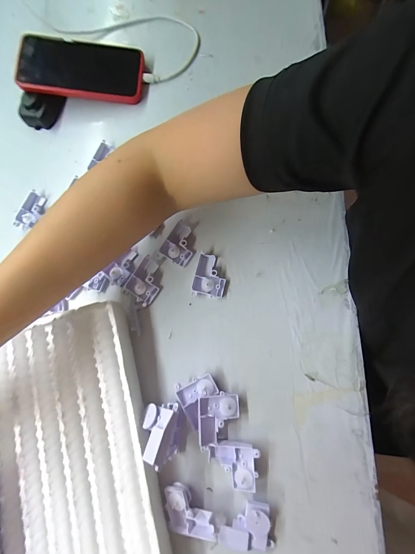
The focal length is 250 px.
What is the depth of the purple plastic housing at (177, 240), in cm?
30.0
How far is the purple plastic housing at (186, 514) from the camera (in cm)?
24.5
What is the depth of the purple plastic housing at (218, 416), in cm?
25.6
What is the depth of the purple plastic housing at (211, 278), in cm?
28.8
